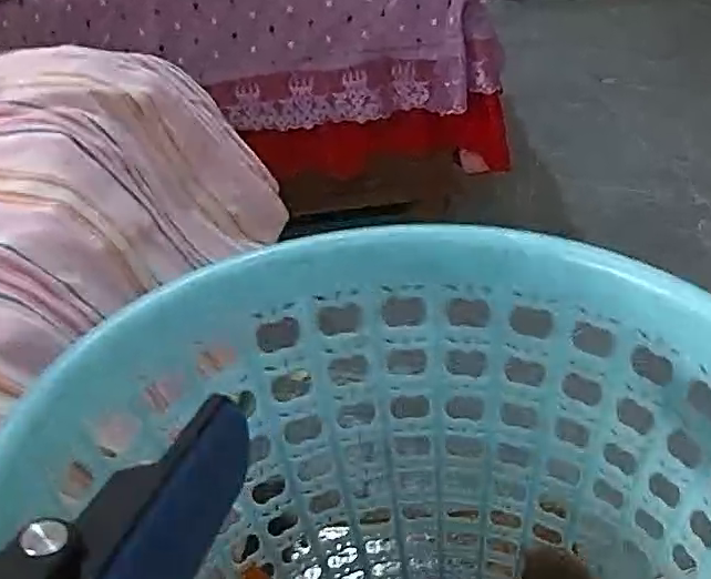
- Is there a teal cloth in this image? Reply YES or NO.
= NO
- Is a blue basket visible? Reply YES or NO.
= YES
